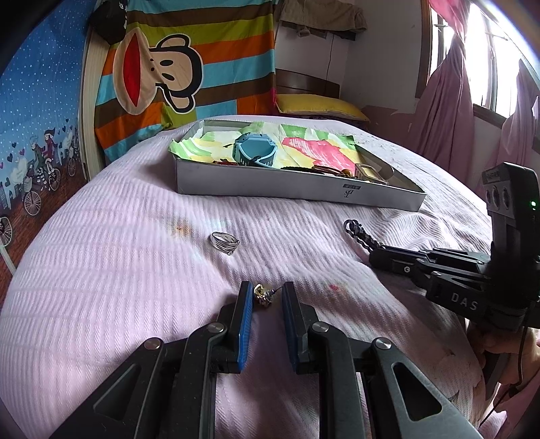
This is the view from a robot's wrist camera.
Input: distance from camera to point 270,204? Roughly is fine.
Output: Roughly 19 cm from the viewpoint.
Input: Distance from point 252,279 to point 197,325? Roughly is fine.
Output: roughly 5 cm
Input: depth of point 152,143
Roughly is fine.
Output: That's 27 cm.
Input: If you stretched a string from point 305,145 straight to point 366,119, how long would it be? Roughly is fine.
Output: About 121 cm.
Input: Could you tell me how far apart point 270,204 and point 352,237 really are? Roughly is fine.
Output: It comes to 8 cm.
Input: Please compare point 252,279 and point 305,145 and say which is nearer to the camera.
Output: Point 252,279 is nearer.
